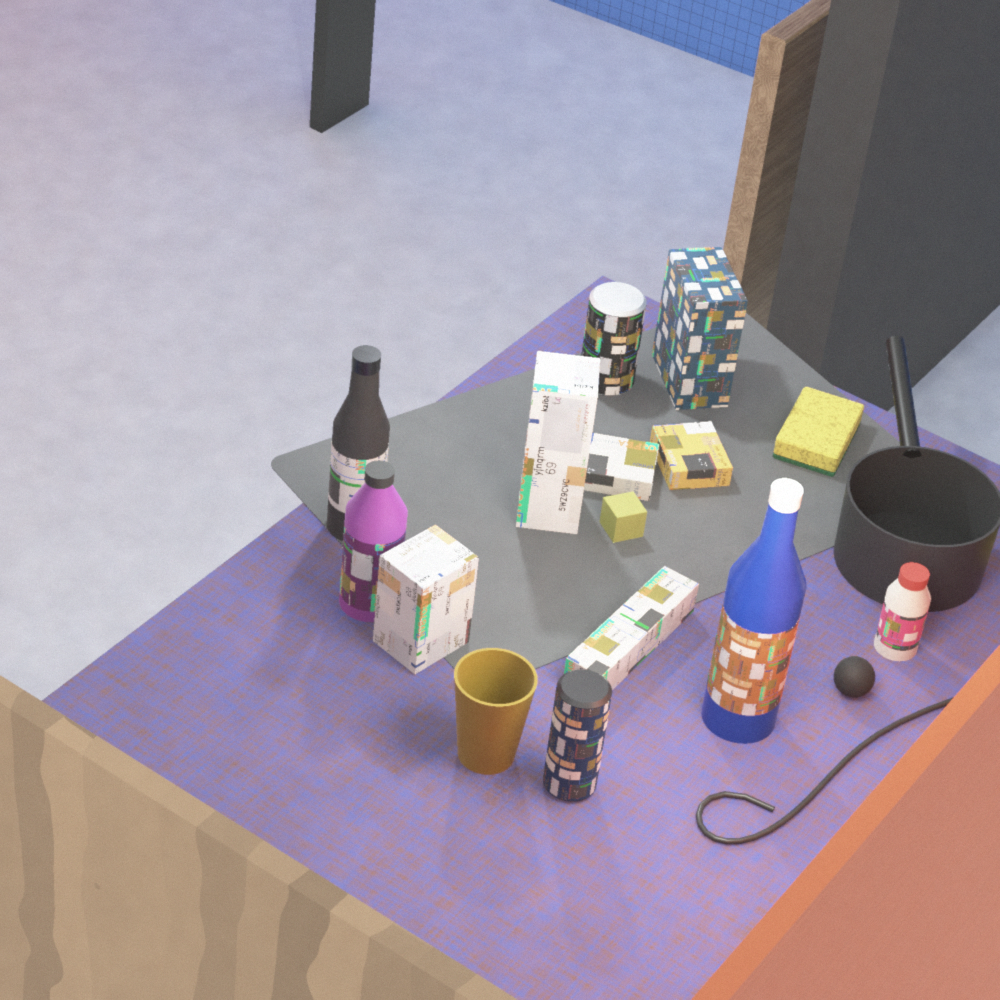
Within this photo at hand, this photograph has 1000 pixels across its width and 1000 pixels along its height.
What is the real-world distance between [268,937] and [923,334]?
9.809 feet

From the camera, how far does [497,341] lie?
4.580 meters

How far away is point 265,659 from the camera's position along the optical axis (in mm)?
2552

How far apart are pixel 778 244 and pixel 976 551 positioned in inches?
73.66

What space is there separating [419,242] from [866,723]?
7.911ft

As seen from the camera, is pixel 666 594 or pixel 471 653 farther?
pixel 666 594

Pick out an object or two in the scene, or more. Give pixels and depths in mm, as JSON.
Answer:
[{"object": "bottle", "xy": [903, 614], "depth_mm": 2598}, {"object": "ball", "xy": [854, 676], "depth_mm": 2561}]

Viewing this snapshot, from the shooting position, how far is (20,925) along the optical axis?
1910mm

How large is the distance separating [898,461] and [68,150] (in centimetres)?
259.5

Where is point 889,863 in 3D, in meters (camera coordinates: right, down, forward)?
(0.300, 0.280, 1.941)

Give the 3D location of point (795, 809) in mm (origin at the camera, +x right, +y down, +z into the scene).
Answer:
(288, 301, 2451)

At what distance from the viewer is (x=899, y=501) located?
281.2cm

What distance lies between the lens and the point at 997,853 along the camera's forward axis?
229.8 centimetres

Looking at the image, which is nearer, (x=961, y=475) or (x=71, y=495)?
(x=961, y=475)

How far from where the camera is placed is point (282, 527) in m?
2.712

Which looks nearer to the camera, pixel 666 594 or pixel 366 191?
pixel 666 594

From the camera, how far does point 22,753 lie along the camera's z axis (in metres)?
1.783

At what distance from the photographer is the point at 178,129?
16.508ft
